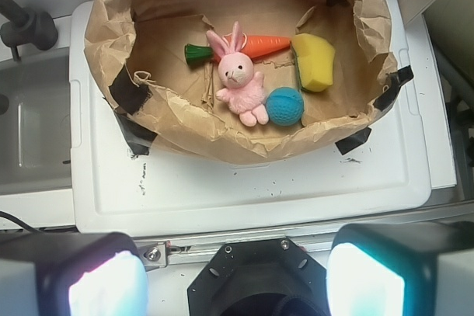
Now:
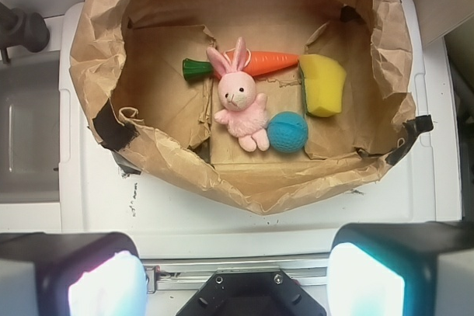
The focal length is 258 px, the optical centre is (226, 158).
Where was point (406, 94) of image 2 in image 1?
[387, 53]
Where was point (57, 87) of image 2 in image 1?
[67, 80]
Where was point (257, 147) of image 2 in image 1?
[257, 122]
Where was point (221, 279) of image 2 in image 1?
[230, 249]
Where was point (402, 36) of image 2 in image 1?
[380, 4]
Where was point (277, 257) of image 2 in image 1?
[283, 226]
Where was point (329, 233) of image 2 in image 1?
[330, 201]
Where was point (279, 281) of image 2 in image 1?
[286, 247]
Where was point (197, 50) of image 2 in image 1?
[197, 38]
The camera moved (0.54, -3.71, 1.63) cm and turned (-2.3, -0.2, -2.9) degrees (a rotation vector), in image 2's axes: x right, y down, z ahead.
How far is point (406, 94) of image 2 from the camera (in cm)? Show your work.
Match in image 1: (387, 53)
Lens distortion: too large to triangulate
Depth by eye ~ 16.7 cm
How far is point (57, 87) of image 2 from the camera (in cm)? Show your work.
Match in image 1: (67, 80)
Lens distortion: too large to triangulate
Depth by eye ~ 29.4 cm
